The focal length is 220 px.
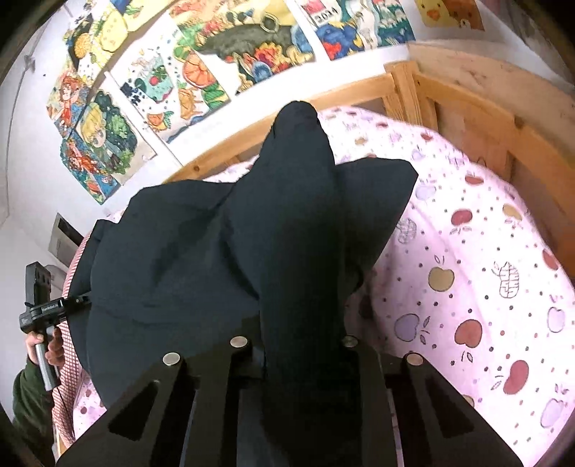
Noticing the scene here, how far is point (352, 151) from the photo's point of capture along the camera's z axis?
24.2 centimetres

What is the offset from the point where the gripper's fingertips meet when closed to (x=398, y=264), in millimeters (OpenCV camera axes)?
(70, -23, 4)

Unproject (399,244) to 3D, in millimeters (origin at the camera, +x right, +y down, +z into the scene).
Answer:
(76, 1, 141)

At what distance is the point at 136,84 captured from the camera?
40.8 centimetres

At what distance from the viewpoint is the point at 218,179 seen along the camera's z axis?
38.4 cm

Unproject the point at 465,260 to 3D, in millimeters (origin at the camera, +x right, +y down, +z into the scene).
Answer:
(110, 11, 107)

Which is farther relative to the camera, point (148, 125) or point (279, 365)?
point (148, 125)

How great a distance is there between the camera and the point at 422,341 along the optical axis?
0.099m

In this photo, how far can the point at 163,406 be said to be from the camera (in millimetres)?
43

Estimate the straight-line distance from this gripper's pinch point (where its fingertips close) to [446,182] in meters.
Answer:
0.162

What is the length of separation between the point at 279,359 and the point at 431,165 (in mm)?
208

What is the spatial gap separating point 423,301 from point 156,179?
829 millimetres

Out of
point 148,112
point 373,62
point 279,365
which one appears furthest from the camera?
point 148,112

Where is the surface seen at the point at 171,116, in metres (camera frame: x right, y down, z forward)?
(-0.343, -0.369, 0.507)

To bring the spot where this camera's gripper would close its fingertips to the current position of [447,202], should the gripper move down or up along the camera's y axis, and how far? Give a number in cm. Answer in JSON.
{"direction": "up", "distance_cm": 6.9}

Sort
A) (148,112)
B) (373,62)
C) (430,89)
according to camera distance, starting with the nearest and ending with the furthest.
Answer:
(430,89) → (373,62) → (148,112)

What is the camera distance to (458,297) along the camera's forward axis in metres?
0.099

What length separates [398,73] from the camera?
0.346 metres

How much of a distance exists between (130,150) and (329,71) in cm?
67.1

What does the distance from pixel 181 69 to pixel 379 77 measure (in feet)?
1.639

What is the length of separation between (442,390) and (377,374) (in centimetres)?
2.5

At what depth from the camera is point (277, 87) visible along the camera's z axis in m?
0.465

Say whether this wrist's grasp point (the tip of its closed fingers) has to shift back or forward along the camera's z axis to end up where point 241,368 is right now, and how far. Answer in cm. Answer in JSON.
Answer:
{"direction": "back", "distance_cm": 5.7}

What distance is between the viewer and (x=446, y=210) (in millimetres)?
137

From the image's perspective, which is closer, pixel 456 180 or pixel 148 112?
pixel 456 180

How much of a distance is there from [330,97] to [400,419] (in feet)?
1.804
